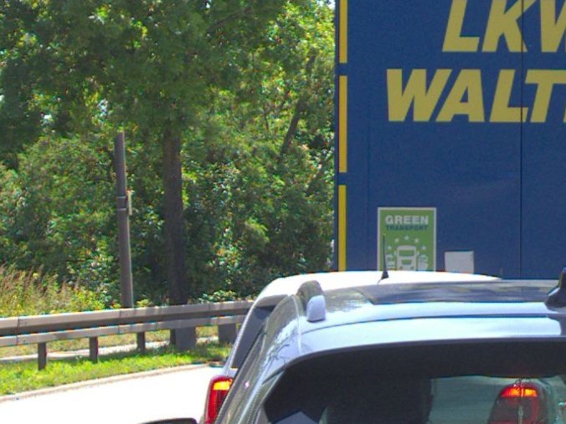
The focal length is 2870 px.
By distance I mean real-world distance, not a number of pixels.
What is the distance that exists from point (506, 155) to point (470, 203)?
397mm

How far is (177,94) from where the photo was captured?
40587 mm

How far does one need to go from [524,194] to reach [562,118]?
0.56m

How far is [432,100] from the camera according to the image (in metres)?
19.5

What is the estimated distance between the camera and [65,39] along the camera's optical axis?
4034cm

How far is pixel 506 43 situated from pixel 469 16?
1.03 feet

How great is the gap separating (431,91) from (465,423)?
14.6 m

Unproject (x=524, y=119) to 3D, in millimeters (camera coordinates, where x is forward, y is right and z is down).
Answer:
(19370, 1630, -625)

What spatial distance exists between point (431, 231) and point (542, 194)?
798 mm

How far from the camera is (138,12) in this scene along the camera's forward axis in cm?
3862

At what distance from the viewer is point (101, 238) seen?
5328cm

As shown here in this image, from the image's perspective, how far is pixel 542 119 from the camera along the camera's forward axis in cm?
1935

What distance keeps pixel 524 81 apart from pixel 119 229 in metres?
34.6

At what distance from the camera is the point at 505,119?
19378mm

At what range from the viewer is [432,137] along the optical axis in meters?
19.5

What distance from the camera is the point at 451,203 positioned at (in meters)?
19.4

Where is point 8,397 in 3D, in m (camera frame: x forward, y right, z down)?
(28.42, -2.72, 1.83)

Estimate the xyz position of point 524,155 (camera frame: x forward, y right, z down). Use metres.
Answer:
(19.36, 1.63, -0.37)
